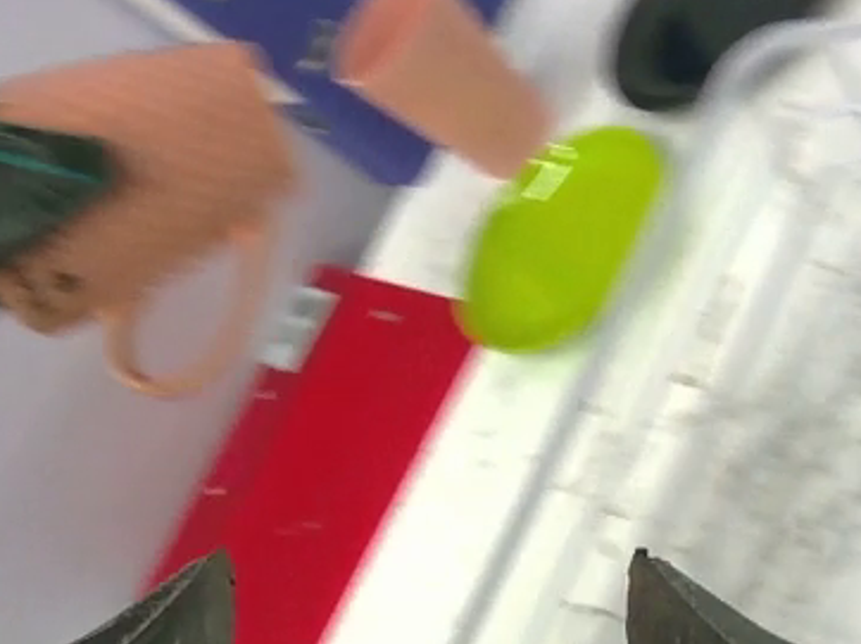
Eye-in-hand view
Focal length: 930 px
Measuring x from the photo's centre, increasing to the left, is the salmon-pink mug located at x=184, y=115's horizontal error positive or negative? positive
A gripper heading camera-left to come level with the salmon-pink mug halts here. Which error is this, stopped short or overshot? stopped short
